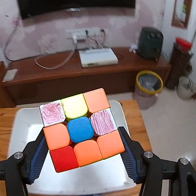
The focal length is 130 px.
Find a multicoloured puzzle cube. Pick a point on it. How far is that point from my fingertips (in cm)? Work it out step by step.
Where the fingertips would meet: at (84, 131), depth ≈ 12.9 cm
Multicoloured puzzle cube: at (79, 129), depth ≈ 9.1 cm
Ahead = object depth − fingertip depth = 9.1 − 12.9 = -3.8 cm
Right of the fingertips ≈ -0.4 cm
Down from the fingertips ≈ -1.2 cm
Distance = √(ahead² + right² + down²) = √((-3.8)² + (-0.4)² + (-1.2)²) = 4.0 cm
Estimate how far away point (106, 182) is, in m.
0.285
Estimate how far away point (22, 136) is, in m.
0.356
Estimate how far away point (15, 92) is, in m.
1.182
